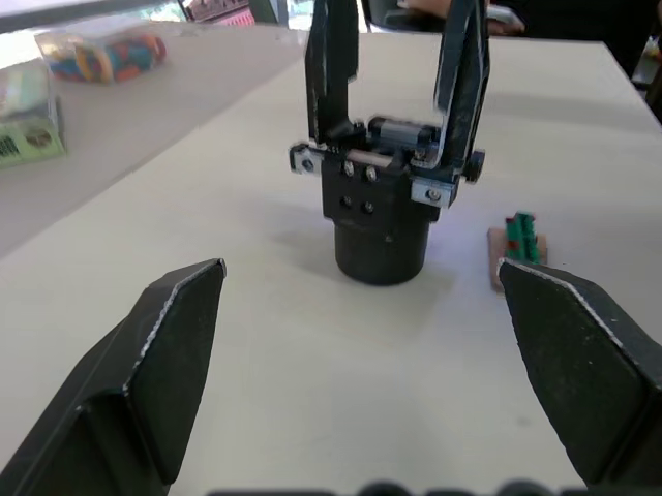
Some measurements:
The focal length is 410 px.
[request] how far away is the spot at (186, 130) from the camera in this shot
I need it in cm.
[reply] 37.7 centimeters.
[request] What's the camera depth reading for the spot at (652, 393), in cm?
[reply] 5.6 centimeters.
[request] What depth would a depth sensor at the camera report for the spot at (585, 413), in cm?
[reply] 6.8 centimeters.
[request] Tell me the distance from the viewpoint to the spot at (324, 147). I need it in cm.
[reply] 18.5 centimeters.
[request] What's the distance from my viewpoint to the spot at (124, 58), in cm?
[reply] 45.6 centimeters.
